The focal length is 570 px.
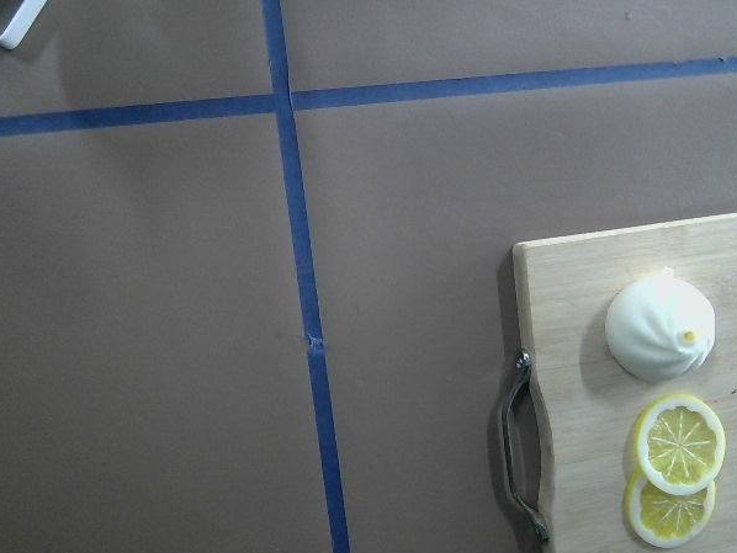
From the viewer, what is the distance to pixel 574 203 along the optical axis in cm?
33.9

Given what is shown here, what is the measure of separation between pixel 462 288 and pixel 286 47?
0.166m

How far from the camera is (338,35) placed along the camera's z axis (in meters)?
0.316

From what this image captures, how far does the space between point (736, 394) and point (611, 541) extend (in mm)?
117

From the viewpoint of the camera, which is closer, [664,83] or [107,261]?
[107,261]

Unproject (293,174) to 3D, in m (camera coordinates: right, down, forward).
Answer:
(-0.041, -0.056, 0.317)

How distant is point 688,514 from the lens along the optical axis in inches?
13.41

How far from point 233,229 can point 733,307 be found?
0.297 meters

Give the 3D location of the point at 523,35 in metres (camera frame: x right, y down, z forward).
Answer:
(0.089, -0.139, 0.329)

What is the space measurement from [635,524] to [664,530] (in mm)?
20

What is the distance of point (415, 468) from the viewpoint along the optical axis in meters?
0.336

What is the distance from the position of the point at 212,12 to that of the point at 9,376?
0.220 meters

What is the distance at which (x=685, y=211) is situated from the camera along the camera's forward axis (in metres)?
0.349

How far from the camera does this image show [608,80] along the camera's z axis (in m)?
0.337

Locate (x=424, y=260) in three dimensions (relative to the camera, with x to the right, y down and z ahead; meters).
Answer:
(0.032, -0.009, 0.330)

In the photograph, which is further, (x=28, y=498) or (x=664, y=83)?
(x=664, y=83)

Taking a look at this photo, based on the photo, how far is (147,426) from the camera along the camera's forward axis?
1.034ft

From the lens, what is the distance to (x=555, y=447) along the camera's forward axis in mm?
330

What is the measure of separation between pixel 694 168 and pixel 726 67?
0.213ft

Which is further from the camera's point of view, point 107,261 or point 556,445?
point 556,445

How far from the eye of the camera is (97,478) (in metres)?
0.313
